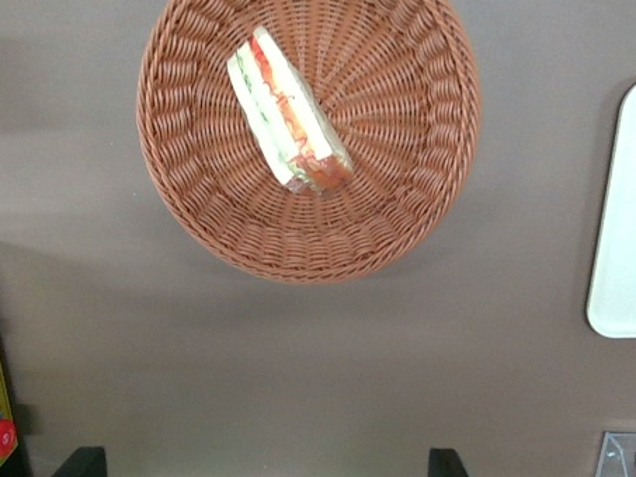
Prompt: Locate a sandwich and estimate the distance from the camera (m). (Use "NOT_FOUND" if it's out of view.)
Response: (x=288, y=114), 0.429 m

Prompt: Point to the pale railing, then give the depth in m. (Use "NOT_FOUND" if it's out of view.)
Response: NOT_FOUND

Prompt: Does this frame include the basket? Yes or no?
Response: Yes.

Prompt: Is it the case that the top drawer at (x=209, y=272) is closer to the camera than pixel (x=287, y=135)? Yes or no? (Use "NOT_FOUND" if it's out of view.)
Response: NOT_FOUND

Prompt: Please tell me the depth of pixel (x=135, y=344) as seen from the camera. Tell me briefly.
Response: It's roughly 0.603 m from the lens.

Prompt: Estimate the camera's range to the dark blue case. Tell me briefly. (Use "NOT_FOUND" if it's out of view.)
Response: NOT_FOUND

